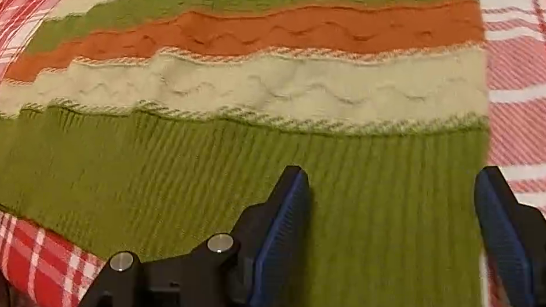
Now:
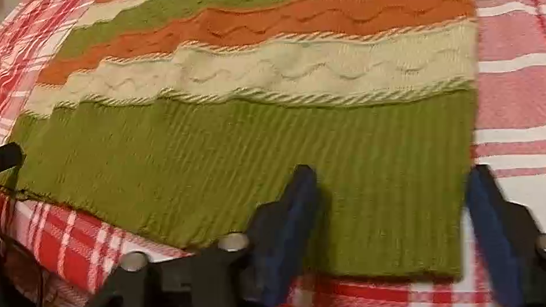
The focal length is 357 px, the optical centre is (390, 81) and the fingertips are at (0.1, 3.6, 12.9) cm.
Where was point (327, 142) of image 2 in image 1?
[327, 174]
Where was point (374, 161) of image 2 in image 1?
[382, 200]
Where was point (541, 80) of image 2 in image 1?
out of view
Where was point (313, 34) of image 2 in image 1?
[308, 50]
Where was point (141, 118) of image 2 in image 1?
[115, 131]
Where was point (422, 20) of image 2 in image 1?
[427, 42]
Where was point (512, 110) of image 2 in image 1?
[523, 145]
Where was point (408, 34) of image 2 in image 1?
[414, 57]
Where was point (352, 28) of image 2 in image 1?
[351, 46]
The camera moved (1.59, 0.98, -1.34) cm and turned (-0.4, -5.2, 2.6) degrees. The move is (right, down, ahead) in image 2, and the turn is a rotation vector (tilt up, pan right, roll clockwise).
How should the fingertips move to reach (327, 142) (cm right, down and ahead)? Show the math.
Match in image 1: (327, 174)
Lens distortion: small
With the camera's turn undone = (327, 174) rotated by (0.4, 5.2, -2.6) degrees = (364, 172)
Parallax in x = 364 - 327 = 37 px
Pixels from centre = 364 - 390 = -26 px
Depth = (focal length · move right - pixels from centre · move ahead) / parallax = (357 · 1.59 - (-26) · (-1.34)) / 37 = (567.63 - 34.84) / 37 = 532.79 / 37 = 14.4 cm
Right of the camera = (x - centre x) · depth / focal length = (327 - 390) · 14.4 / 357 = -2.5 cm
Down from the camera = (y - centre y) · depth / focal length = (142 - 81) · 14.4 / 357 = 2.5 cm
Offset = (right, down, depth) - fingertips = (-2.5, 2.5, 14.4) - (0.1, 3.6, 12.9) = (-2.6, -1.1, 1.5) cm
Would closing now pinch that exact spot? no
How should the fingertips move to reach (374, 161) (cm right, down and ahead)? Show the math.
Match in image 1: (382, 200)
Lens distortion: small
With the camera's turn undone = (382, 200) rotated by (0.4, 5.2, -2.6) degrees = (420, 197)
Parallax in x = 420 - 374 = 46 px
Pixels from centre = 420 - 390 = 30 px
Depth = (focal length · move right - pixels from centre · move ahead) / parallax = (357 · 1.59 - 30 · (-1.34)) / 46 = (567.63 - (-40.2)) / 46 = 607.83 / 46 = 13.2 cm
Right of the camera = (x - centre x) · depth / focal length = (374 - 390) · 13.2 / 357 = -0.6 cm
Down from the camera = (y - centre y) · depth / focal length = (161 - 81) · 13.2 / 357 = 3.0 cm
Offset = (right, down, depth) - fingertips = (-0.6, 3.0, 13.2) - (0.1, 3.6, 12.9) = (-0.7, -0.6, 0.3) cm
Would closing now pinch that exact spot? yes
